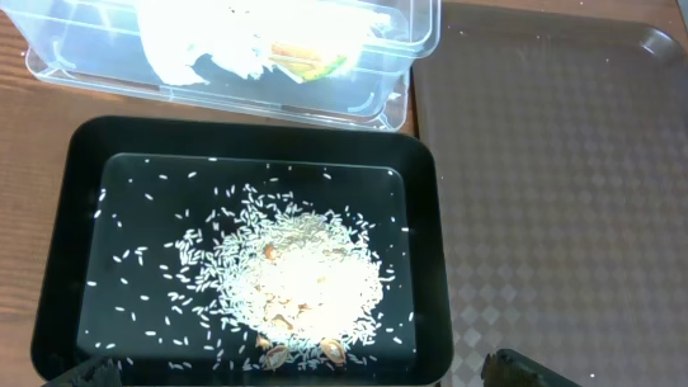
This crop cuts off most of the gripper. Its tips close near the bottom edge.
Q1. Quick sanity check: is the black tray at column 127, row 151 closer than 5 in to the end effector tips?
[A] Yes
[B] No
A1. [B] No

